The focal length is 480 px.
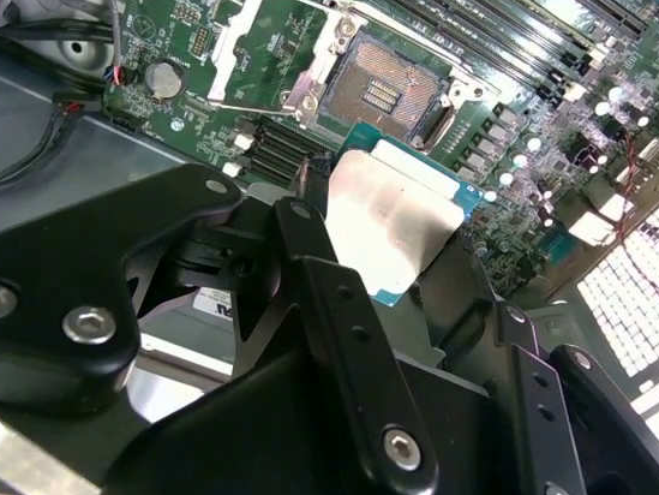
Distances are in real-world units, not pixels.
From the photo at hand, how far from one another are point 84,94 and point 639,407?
0.337 m

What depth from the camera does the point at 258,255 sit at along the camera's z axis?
108 millimetres

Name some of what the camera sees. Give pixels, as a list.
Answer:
- cpu cover (253, 37)

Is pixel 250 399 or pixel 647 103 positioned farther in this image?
pixel 647 103

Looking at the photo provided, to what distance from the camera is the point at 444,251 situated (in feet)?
0.494

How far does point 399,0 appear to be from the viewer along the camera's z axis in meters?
0.240

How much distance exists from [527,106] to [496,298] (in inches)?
7.33

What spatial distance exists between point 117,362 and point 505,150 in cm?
27.2

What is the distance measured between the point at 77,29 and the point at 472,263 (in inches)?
10.29

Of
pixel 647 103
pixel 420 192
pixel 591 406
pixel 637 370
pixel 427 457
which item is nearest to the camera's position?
pixel 427 457

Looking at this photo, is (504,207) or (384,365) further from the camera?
(504,207)

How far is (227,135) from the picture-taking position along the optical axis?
0.958 ft

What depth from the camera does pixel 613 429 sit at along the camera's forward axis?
9.4cm

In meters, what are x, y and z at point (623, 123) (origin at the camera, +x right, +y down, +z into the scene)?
(0.171, -0.072, 0.268)

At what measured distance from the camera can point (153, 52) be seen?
0.266 metres

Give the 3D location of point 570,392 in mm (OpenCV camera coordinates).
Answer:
(55, 33, 105)

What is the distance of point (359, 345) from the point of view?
7.6 cm

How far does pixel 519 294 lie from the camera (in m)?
0.336
